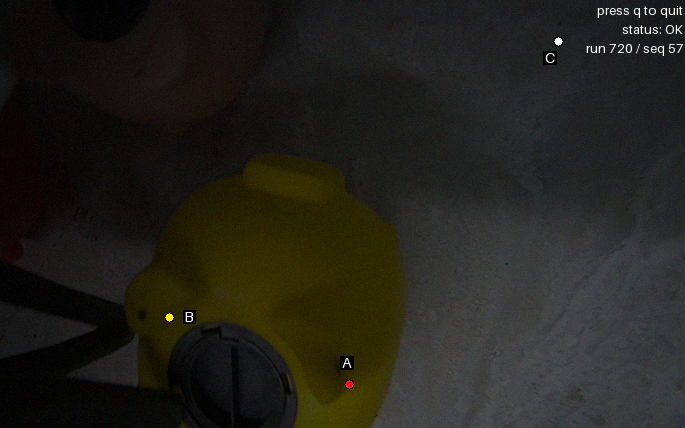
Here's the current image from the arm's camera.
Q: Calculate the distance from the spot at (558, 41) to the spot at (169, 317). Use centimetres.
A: The vector from the spot at (558, 41) to the spot at (169, 317) has a length of 20.8cm.
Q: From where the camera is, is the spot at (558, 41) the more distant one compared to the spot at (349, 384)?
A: yep
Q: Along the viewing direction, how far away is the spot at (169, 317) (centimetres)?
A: In this image, the depth of the spot at (169, 317) is roughly 13.3cm.
